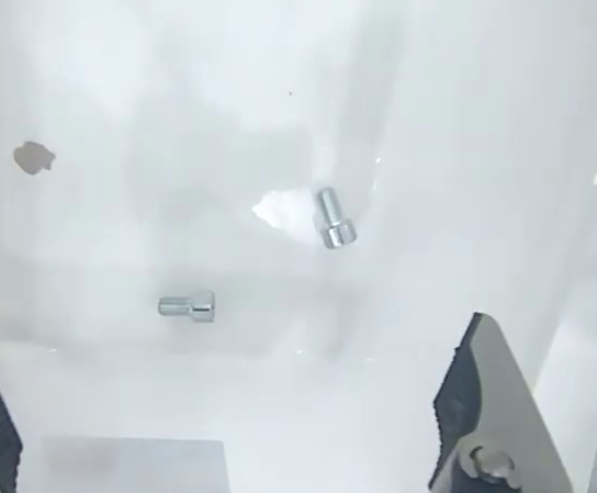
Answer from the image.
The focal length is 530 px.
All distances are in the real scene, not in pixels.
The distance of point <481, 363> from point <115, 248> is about 13.6 cm.
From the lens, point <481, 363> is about 11.3 cm away.
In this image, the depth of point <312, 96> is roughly 19.8 cm.
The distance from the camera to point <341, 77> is 19.9 cm.
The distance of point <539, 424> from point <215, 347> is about 13.9 cm.
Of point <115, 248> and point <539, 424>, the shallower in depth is point <539, 424>.
